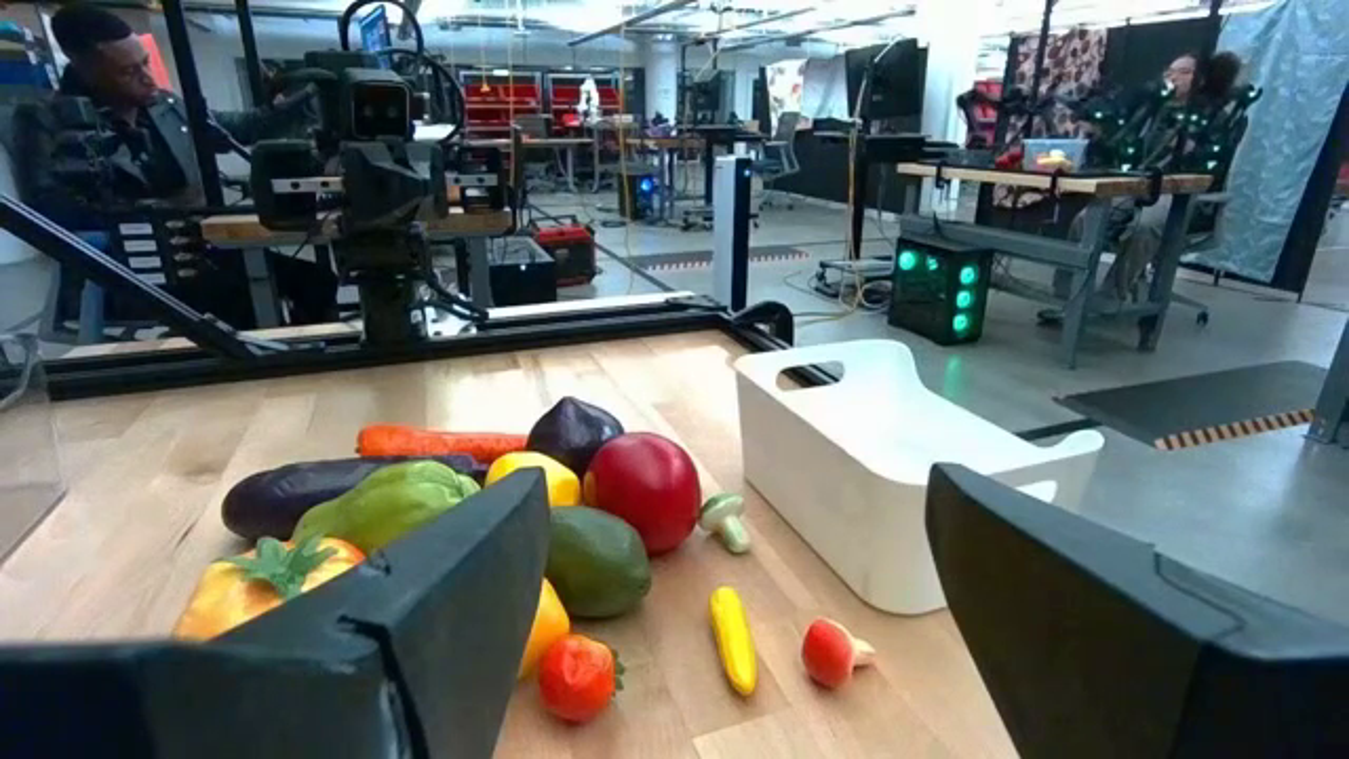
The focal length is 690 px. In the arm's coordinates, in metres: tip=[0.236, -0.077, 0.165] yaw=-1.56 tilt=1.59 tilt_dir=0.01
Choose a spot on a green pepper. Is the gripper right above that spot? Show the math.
Green pepper: at (409, 492)
Going straight down, the gripper lands: below the picture
Offset right in the picture ≈ -0.136 m
Offset up in the picture ≈ 0.196 m
Picture right, in the arm's axes = (cos(yaw), sin(yaw)) = (cos(-1.56), sin(-1.56)) = (0.011, -1.000)
Picture up, in the arm's axes = (-sin(yaw), cos(yaw)) = (1.000, 0.011)
Move = offset right × picture right + offset up × picture up = -0.136 × (0.011, -1.000) + 0.196 × (1.000, 0.011) = (0.195, 0.138) m
Target = tip + move = (0.236, -0.077) + (0.195, 0.138) = (0.431, 0.061) m
Length of the move = √(0.195² + 0.138²) = 0.239 m
Lined up (within 0.02 m)? 0.239 ≥ 0.02, so no
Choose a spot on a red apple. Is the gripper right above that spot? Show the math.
Red apple: at (643, 488)
Going straight down, the gripper lands: below the picture
Offset right in the picture ≈ -0.025 m
Offset up in the picture ≈ 0.238 m
Picture right, in the arm's axes = (cos(yaw), sin(yaw)) = (cos(-1.56), sin(-1.56)) = (0.011, -1.000)
Picture up, in the arm's axes = (-sin(yaw), cos(yaw)) = (1.000, 0.011)
Move = offset right × picture right + offset up × picture up = -0.025 × (0.011, -1.000) + 0.238 × (1.000, 0.011) = (0.238, 0.028) m
Target = tip + move = (0.236, -0.077) + (0.238, 0.028) = (0.474, -0.049) m
Length of the move = √(0.238² + 0.028²) = 0.240 m
Lined up (within 0.02 m)? 0.240 ≥ 0.02, so no
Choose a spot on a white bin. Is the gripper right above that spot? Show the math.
White bin: at (812, 475)
Going straight down, the gripper lands: below the picture
Offset right in the picture ≈ 0.068 m
Offset up in the picture ≈ 0.246 m
Picture right, in the arm's axes = (cos(yaw), sin(yaw)) = (cos(-1.56), sin(-1.56)) = (0.011, -1.000)
Picture up, in the arm's axes = (-sin(yaw), cos(yaw)) = (1.000, 0.011)
Move = offset right × picture right + offset up × picture up = 0.068 × (0.011, -1.000) + 0.246 × (1.000, 0.011) = (0.247, -0.065) m
Target = tip + move = (0.236, -0.077) + (0.247, -0.065) = (0.483, -0.142) m
Length of the move = √(0.247² + (-0.065)²) = 0.255 m
Lined up (within 0.02 m)? 0.255 ≥ 0.02, so no
